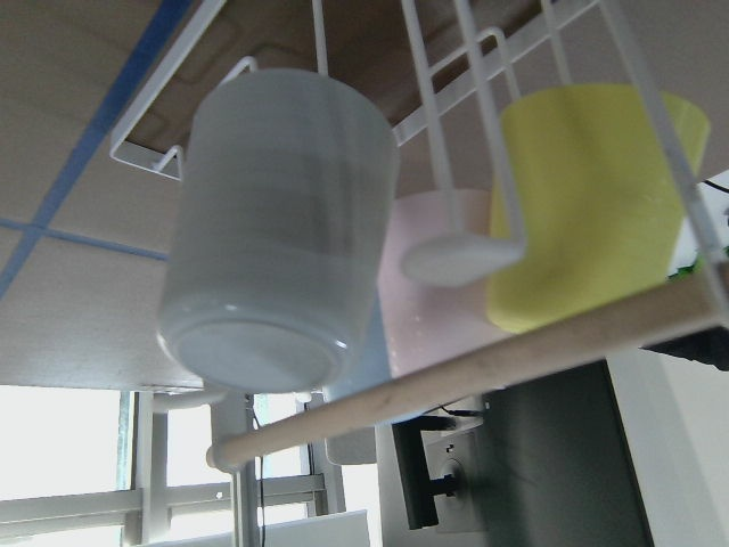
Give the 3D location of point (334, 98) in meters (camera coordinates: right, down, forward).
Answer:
(-0.009, -0.051, 0.155)

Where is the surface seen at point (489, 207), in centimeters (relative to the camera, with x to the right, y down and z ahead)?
(5.2, -2.7, 22.1)

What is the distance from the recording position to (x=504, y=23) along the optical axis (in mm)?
250

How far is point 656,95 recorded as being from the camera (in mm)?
135

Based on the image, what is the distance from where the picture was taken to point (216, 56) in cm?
24.7

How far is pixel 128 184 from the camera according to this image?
0.326 m

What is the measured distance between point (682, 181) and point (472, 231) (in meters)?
0.098

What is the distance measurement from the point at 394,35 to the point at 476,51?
12.4 cm

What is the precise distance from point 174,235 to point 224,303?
3.4cm

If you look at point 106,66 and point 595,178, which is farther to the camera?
point 106,66

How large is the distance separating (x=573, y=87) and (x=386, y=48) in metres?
0.110

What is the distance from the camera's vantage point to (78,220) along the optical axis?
353mm

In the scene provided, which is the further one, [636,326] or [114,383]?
[114,383]

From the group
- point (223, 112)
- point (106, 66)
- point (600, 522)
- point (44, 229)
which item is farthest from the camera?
point (600, 522)

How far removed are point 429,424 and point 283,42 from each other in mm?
645

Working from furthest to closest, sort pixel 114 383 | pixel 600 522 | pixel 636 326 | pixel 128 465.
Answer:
pixel 128 465
pixel 114 383
pixel 600 522
pixel 636 326

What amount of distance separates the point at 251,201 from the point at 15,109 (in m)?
0.197

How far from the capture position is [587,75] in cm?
29.6

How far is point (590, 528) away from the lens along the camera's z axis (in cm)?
53.0

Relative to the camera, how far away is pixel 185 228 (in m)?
0.147

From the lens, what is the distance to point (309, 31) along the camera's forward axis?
9.46 inches

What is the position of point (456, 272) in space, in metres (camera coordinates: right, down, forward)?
(0.020, 0.000, 0.116)

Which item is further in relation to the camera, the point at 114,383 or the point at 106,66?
the point at 114,383
